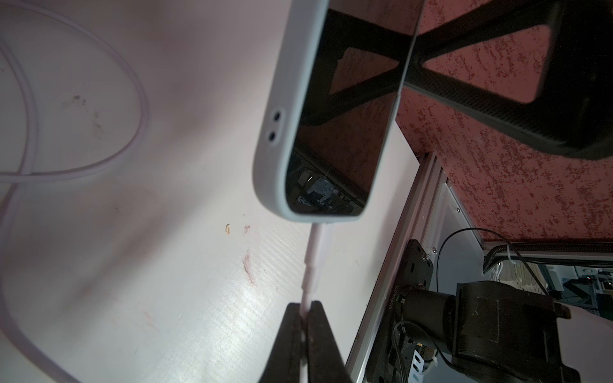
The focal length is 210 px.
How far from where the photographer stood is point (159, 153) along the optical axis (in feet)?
0.554

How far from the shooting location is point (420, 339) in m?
0.255

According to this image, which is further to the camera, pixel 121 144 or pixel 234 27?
pixel 234 27

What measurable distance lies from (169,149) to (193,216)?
0.054 metres

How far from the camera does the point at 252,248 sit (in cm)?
19.9

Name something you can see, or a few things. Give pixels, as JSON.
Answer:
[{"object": "charging cable", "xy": [312, 259]}]

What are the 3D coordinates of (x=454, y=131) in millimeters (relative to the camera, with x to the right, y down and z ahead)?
(293, -108, 420)

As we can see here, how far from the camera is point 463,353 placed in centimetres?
19.9

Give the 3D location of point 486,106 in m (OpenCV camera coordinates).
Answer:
(0.080, -0.034, 0.094)

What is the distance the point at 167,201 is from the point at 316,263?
0.447 feet

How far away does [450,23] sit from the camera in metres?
0.102

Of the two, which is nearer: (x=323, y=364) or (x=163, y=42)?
(x=323, y=364)

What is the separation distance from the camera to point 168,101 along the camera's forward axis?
0.179m

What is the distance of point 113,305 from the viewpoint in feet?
0.459

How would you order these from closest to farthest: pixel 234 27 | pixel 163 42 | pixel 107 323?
pixel 107 323, pixel 163 42, pixel 234 27

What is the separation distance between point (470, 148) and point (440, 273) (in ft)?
0.777

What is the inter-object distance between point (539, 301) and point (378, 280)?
15.3 centimetres

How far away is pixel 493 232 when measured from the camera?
50.8cm
